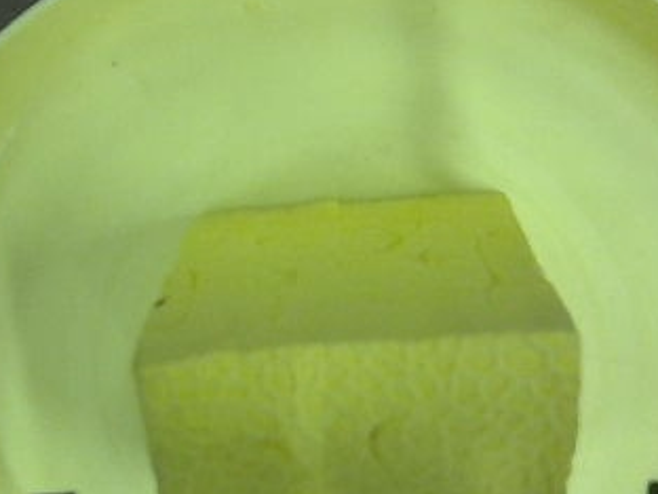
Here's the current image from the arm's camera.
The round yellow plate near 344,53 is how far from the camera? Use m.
0.179 meters.
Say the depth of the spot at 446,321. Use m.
0.147 meters.
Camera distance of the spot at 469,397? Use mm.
143 millimeters.
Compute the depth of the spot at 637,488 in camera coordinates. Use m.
0.212 meters.
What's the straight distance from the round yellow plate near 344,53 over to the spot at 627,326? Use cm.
7.9 centimeters.
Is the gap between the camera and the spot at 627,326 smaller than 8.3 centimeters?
No.
